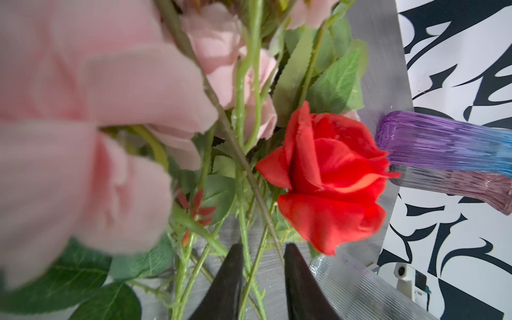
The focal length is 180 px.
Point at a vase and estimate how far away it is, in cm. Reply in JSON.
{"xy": [424, 140], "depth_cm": 32.1}
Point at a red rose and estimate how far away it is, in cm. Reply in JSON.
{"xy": [329, 164], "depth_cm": 9.6}
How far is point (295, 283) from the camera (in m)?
0.068
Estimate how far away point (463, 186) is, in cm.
41.5
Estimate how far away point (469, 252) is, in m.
0.565
